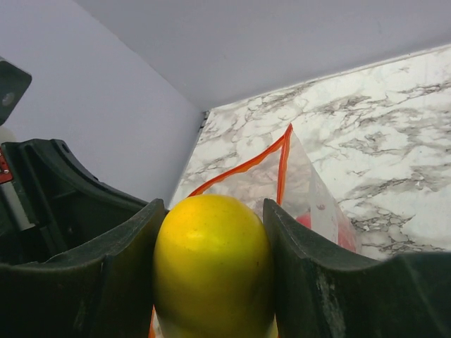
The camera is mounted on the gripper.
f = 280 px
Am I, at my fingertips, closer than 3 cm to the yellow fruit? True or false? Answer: false
